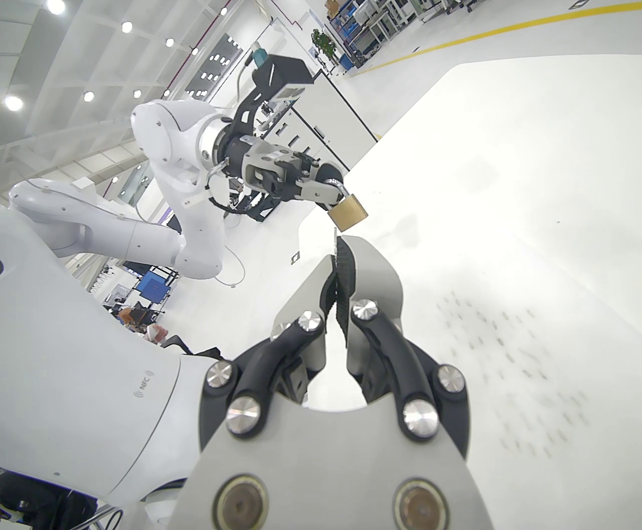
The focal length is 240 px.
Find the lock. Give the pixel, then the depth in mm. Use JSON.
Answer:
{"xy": [348, 212], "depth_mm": 285}

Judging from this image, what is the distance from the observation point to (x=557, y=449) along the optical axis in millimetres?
133

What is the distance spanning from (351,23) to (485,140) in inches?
226.25

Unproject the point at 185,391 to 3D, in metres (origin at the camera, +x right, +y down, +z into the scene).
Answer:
(-0.212, 0.215, 0.358)

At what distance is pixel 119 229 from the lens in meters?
0.446

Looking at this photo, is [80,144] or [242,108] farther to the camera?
[80,144]

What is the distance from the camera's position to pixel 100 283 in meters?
4.164

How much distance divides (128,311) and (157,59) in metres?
4.692

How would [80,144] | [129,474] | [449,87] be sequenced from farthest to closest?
[80,144], [449,87], [129,474]

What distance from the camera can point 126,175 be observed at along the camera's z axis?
4852 millimetres

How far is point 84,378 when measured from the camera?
0.276m

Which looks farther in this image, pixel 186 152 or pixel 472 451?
pixel 186 152

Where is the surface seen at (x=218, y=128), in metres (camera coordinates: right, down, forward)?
(-0.127, -0.151, 0.287)

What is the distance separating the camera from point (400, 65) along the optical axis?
3.299 m

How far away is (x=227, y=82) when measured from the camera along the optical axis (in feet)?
16.494

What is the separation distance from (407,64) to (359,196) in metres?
3.677

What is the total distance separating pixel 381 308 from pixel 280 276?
2.429 metres

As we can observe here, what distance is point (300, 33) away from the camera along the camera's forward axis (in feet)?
15.475
